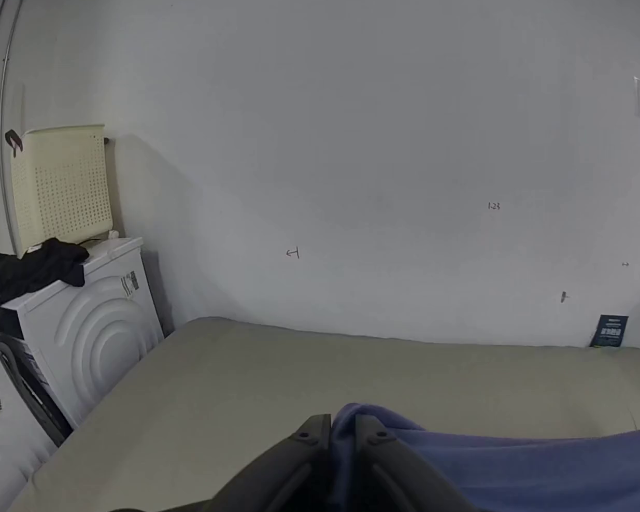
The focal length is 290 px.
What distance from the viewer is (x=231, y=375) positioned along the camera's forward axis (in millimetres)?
766

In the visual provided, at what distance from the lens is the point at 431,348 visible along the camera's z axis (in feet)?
2.82

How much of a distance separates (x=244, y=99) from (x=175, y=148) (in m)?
0.32

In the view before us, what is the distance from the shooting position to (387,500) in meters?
0.06

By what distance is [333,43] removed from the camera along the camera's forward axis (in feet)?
2.48

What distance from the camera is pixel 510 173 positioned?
74.4 centimetres

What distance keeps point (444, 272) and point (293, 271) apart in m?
0.51

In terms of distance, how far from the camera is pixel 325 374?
2.546ft

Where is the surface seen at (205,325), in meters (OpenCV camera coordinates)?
(-0.427, 0.248, 1.022)

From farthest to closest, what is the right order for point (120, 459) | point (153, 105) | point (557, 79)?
1. point (153, 105)
2. point (557, 79)
3. point (120, 459)

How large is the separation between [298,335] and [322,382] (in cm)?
25.5

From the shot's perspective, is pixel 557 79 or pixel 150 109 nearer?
pixel 557 79

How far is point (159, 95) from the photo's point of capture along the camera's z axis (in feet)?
3.04

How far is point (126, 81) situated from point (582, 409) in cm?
196.0

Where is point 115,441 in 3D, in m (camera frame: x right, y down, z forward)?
(-0.519, 0.425, 0.509)

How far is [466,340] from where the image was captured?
931 millimetres

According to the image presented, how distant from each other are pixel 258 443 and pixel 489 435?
53.3 cm

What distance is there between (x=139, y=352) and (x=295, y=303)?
0.65 metres

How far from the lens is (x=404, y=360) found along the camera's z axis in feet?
2.66

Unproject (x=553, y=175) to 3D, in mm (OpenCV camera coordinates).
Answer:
(708, -279, 703)

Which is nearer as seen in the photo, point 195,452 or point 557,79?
point 195,452

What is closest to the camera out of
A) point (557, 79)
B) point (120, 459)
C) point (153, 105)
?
point (120, 459)
